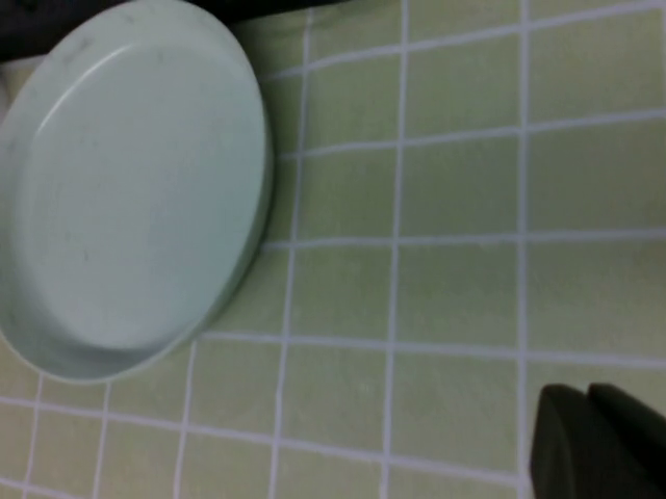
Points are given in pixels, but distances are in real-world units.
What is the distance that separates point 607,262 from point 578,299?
1.6 cm

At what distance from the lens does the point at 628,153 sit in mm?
217

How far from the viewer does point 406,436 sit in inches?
9.06

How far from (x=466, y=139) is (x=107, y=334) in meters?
0.192

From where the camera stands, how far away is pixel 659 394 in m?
0.197

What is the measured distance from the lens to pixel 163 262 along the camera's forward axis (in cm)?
30.2

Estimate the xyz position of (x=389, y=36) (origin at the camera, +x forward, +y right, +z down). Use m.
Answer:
(0.271, 0.025, -0.097)

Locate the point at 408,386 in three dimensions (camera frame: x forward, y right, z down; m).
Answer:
(0.234, 0.029, 0.046)

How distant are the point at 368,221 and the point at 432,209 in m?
0.027

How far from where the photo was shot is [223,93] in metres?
0.308

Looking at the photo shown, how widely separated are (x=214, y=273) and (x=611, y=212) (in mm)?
165

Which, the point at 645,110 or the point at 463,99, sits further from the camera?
the point at 463,99

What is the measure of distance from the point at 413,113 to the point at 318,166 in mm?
46

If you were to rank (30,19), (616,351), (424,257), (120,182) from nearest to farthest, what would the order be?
(616,351), (424,257), (120,182), (30,19)

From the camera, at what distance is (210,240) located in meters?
0.292

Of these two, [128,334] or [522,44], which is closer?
[522,44]

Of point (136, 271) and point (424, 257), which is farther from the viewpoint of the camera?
point (136, 271)

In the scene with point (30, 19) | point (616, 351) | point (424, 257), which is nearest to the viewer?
point (616, 351)

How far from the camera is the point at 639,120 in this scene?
21.8 centimetres

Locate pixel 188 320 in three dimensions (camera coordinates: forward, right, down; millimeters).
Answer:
(287, -65, 26)

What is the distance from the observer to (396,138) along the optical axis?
0.849 ft

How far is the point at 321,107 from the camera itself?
0.917ft

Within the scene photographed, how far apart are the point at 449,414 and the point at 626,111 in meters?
0.122
